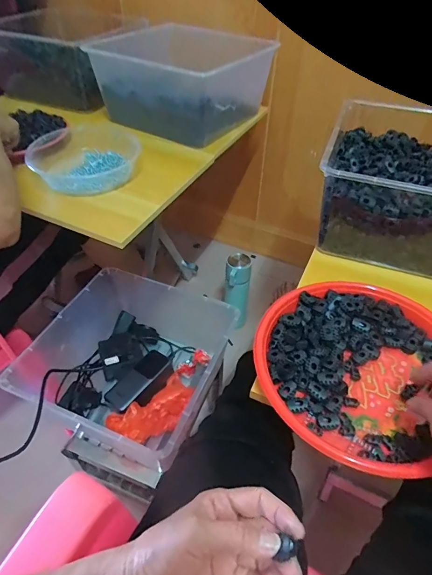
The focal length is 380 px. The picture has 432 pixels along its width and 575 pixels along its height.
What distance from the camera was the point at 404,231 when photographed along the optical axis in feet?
1.673

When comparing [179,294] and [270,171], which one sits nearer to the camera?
[179,294]

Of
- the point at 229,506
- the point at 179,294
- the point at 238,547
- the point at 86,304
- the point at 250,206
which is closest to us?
the point at 238,547

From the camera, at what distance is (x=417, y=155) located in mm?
606

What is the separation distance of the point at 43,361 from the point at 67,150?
39.7cm

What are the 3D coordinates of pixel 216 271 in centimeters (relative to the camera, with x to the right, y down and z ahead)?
(0.2, -5.5, 129.6)

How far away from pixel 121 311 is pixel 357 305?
50.0cm

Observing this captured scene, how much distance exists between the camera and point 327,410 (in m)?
0.385

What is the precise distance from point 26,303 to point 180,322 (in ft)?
1.029

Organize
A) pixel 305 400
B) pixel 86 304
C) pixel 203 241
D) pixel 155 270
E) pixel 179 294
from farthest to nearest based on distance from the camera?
pixel 203 241, pixel 155 270, pixel 179 294, pixel 86 304, pixel 305 400

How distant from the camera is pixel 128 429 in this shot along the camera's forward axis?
1.977 feet

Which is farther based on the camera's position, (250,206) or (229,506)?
(250,206)

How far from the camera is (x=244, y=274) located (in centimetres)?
99.3

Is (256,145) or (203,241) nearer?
(256,145)

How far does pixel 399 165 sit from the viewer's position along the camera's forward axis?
0.581 metres

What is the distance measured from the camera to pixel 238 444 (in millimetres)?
466

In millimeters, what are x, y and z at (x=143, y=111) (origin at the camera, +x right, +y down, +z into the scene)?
(-147, -357, 762)

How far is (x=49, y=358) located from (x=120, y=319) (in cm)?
16.5

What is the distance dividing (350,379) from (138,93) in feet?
2.104

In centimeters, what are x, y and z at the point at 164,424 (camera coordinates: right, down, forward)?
(-8.9, 23.9, 65.5)

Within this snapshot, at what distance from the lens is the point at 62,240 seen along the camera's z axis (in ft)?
2.406

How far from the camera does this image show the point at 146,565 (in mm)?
258

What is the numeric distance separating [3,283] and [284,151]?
2.693ft
